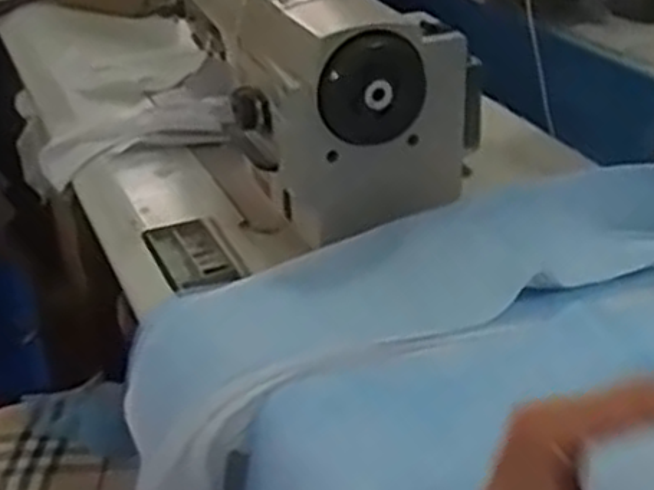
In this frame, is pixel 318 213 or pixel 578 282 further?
pixel 318 213

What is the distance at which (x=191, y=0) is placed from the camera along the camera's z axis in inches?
46.23

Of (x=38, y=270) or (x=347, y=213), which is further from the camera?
(x=38, y=270)

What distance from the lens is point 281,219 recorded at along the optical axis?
0.939 metres

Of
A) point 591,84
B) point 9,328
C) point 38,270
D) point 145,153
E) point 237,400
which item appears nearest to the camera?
point 237,400

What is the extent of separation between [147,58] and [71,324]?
67.2 cm

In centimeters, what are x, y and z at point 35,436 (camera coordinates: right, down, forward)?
(-33.9, 22.4, 115.4)

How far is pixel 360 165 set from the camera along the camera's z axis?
33.70 inches

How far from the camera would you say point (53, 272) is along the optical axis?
1905 mm

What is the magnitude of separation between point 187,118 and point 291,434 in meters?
0.557

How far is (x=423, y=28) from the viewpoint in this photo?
834 mm

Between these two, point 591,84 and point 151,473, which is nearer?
point 151,473

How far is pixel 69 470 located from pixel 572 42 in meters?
0.981

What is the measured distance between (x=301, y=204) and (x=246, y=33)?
20.2 cm

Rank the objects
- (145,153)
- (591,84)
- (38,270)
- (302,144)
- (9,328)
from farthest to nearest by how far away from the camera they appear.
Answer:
(38,270)
(9,328)
(591,84)
(145,153)
(302,144)

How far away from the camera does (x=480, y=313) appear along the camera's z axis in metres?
0.743

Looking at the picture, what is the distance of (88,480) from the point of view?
1.099m

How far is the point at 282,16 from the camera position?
2.815 feet

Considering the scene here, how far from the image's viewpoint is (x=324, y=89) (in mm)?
799

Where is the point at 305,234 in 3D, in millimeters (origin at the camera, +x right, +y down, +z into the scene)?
(-19, -9, 883)

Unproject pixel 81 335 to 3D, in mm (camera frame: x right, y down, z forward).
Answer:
(-473, 176, 1906)

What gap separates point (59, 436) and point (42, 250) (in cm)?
85.1

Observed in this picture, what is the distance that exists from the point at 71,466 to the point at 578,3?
105.7 cm
